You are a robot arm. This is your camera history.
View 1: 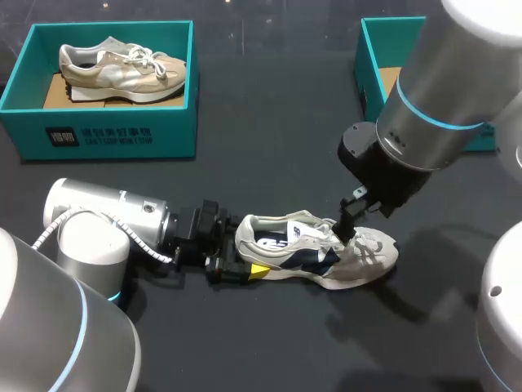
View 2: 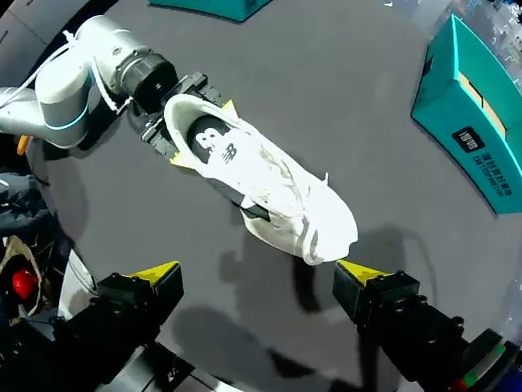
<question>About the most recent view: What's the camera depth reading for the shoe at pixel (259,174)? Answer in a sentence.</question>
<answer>Seen from the camera, the shoe at pixel (259,174) lies at a depth of 22.3 centimeters.</answer>
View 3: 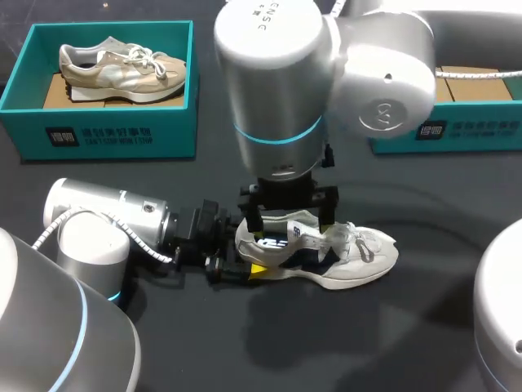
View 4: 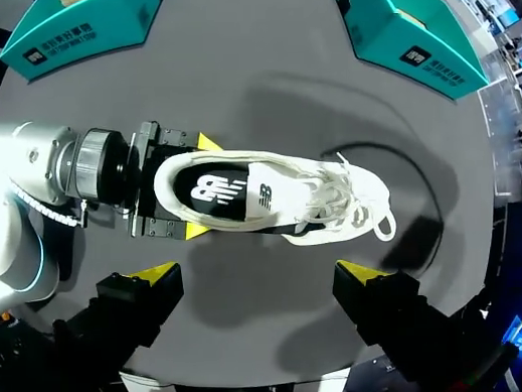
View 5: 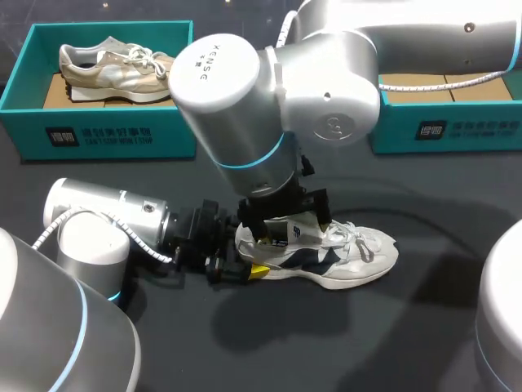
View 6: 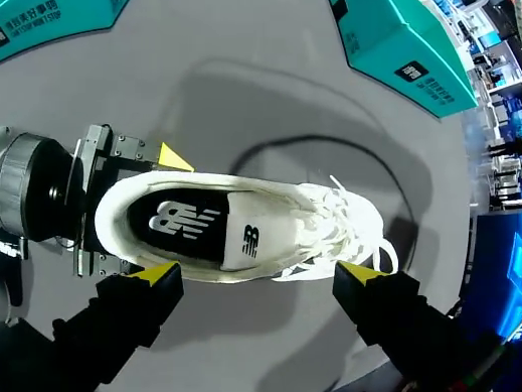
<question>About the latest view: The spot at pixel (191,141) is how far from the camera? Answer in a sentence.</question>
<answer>The estimated depth of the spot at pixel (191,141) from the camera is 22.0 centimeters.</answer>
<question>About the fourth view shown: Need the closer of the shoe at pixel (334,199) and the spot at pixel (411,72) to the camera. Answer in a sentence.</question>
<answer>The nearer to the camera, of the shoe at pixel (334,199) and the spot at pixel (411,72), is the shoe at pixel (334,199).</answer>
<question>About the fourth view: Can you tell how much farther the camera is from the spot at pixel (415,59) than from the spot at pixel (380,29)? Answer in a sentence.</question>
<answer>The depth of the spot at pixel (415,59) exceeds that of the spot at pixel (380,29) by 4.3 centimeters.</answer>
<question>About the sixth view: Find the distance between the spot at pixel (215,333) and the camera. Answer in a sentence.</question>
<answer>The spot at pixel (215,333) lies at roughly 21.7 centimeters from the camera.</answer>
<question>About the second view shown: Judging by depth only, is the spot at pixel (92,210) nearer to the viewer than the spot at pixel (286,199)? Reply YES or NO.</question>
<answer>NO</answer>
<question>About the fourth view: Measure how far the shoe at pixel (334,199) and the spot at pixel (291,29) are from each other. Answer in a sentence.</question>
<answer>The Euclidean distance from the shoe at pixel (334,199) to the spot at pixel (291,29) measures 31.9 centimeters.</answer>
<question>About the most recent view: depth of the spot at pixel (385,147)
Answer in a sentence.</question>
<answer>The camera is separated from the spot at pixel (385,147) by 31.4 centimeters.</answer>
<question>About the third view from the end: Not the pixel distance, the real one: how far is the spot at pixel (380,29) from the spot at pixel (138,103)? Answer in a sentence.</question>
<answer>In the real scene, the spot at pixel (380,29) and the spot at pixel (138,103) are separated by 40.8 centimeters, point to point.</answer>
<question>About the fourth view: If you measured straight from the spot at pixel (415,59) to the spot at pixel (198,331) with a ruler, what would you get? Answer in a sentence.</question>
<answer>The distance of the spot at pixel (415,59) from the spot at pixel (198,331) is about 61.3 centimeters.</answer>
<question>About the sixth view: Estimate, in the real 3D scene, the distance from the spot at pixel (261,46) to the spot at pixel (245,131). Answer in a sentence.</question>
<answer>Going straight from the spot at pixel (261,46) to the spot at pixel (245,131) covers 14.0 centimeters.</answer>
